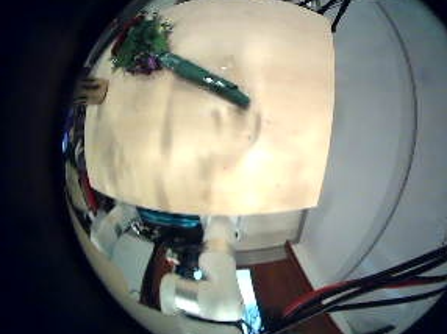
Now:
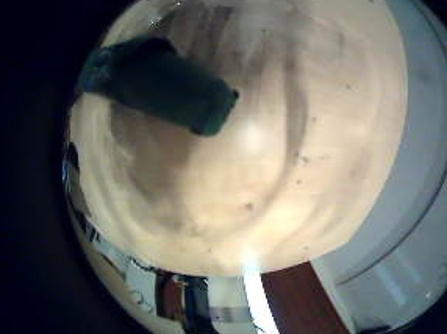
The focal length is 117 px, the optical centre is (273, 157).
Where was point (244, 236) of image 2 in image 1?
[243, 155]
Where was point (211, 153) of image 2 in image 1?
[240, 115]
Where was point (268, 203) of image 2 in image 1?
[255, 137]
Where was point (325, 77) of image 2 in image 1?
[274, 97]
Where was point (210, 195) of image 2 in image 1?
[236, 129]
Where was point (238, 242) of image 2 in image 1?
[240, 160]
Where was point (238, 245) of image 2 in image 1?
[239, 163]
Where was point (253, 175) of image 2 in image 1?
[251, 124]
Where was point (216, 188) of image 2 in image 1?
[239, 127]
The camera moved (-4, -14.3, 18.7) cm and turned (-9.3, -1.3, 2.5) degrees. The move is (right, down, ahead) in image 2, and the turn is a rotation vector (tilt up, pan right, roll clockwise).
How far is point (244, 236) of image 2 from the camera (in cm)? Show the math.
In image 1: (243, 155)
Lens distortion: too large to triangulate
Depth by eye ≈ 11.8 cm
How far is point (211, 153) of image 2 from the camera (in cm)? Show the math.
In image 1: (240, 115)
Lens distortion: small
Corrected for the turn = (240, 115) rotated by (9.3, 1.3, -2.5) degrees = (238, 94)
Disparity in y = 94 − 153 = -59 px
Pixels from centre = 94 − 157 = -63 px
Depth = (focal length × move down − pixels from centre × move ahead) / disparity = (117 × (-14.3) − (-63) × 18.7) / (-59) = (-1673.1 − (-1178.1)) / (-59) = -495 / (-59) = 8.4 cm
